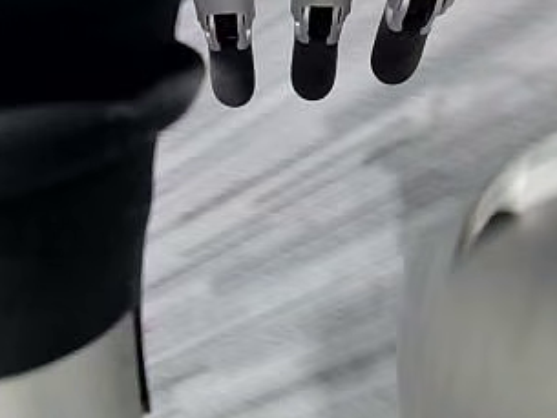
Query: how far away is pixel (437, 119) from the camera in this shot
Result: roughly 55.3 centimetres
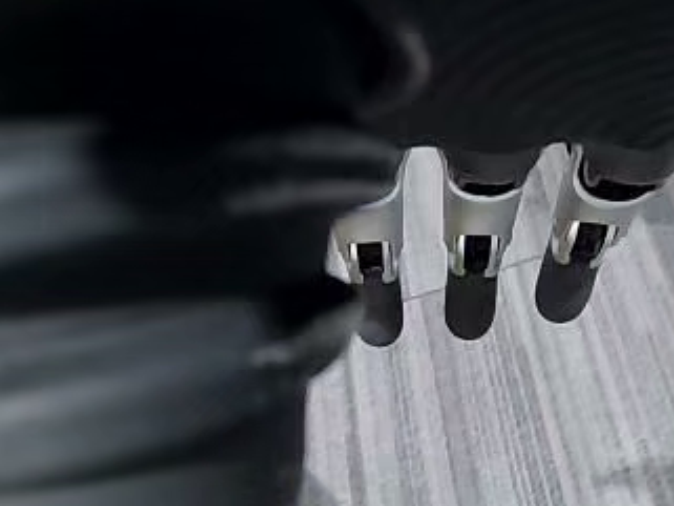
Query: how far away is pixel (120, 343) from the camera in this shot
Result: roughly 5.1 centimetres
